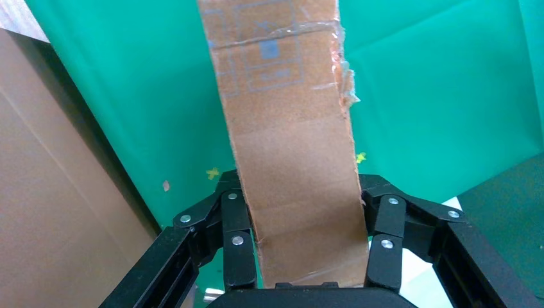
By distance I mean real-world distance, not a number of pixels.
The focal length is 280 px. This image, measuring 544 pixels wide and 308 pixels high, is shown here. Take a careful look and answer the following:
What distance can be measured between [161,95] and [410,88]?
0.32 m

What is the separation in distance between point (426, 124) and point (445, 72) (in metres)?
0.07

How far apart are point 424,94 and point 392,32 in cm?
9.9

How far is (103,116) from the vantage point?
311 mm

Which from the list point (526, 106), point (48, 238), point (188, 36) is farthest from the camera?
point (526, 106)

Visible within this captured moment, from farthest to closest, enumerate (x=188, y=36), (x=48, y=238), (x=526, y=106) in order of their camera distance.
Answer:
(x=526, y=106)
(x=188, y=36)
(x=48, y=238)

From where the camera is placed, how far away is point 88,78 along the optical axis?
0.976 ft

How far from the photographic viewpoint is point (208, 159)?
0.35 m

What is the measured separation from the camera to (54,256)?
0.713 feet

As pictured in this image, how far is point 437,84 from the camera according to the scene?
38.8 cm

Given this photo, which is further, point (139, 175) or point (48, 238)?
point (139, 175)

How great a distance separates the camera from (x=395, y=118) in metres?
0.39

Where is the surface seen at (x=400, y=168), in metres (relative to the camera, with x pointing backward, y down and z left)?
(-0.410, 0.016, -0.189)

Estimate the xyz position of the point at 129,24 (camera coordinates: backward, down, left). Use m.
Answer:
(-0.290, -0.140, 0.150)

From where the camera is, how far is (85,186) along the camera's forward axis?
0.28 m

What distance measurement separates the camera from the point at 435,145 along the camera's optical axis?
41.0 cm

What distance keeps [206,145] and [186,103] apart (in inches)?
2.17

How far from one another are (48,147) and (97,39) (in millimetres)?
121

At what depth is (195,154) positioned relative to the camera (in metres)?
0.34

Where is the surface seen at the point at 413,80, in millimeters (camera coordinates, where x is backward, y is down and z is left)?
(-379, -105, -193)

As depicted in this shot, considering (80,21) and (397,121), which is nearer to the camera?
(80,21)

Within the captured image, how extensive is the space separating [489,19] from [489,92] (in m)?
0.10
